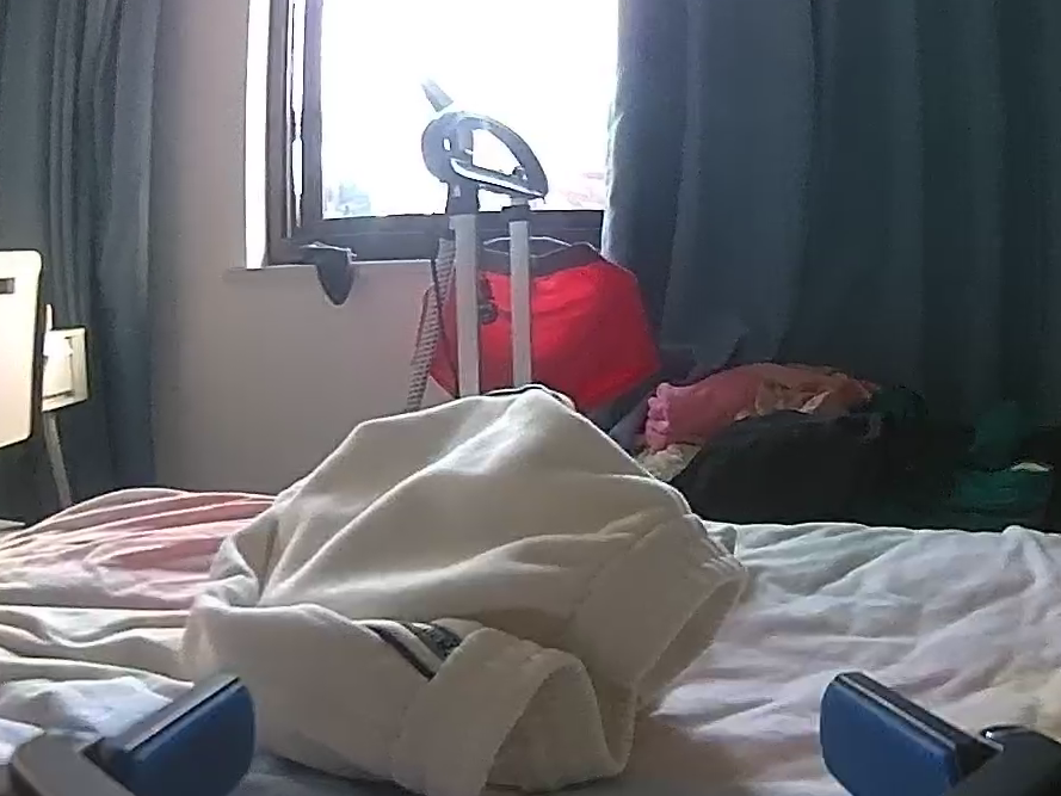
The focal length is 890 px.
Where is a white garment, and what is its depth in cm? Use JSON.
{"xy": [461, 612], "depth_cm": 38.0}
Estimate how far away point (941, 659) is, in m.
0.501
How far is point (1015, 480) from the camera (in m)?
1.126
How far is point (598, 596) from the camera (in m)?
0.381
